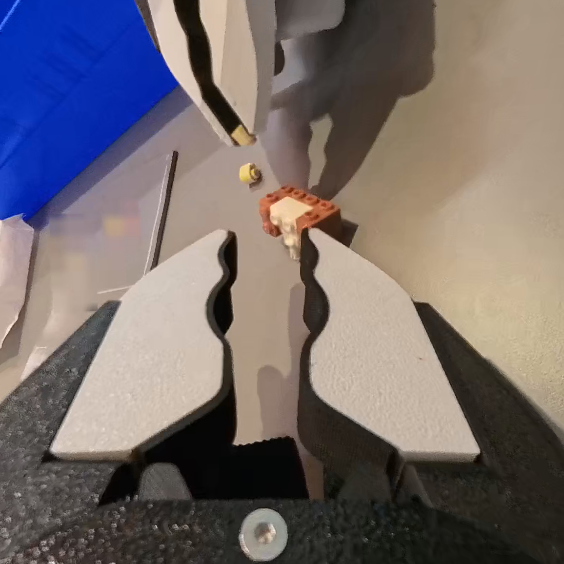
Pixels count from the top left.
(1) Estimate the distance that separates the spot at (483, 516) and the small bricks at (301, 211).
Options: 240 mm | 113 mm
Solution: 113 mm
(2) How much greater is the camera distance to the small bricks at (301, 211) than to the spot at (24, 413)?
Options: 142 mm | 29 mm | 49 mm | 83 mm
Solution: 83 mm
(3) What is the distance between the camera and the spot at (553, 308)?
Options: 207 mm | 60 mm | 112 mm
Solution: 112 mm
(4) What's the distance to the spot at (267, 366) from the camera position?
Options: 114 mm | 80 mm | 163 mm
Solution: 163 mm
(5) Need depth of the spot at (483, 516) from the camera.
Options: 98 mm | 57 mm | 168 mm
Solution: 57 mm
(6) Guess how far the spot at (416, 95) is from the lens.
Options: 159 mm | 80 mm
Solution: 159 mm
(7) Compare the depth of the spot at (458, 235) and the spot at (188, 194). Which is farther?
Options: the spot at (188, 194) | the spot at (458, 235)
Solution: the spot at (188, 194)
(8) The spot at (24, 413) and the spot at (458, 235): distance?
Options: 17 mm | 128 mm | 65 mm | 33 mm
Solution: 128 mm
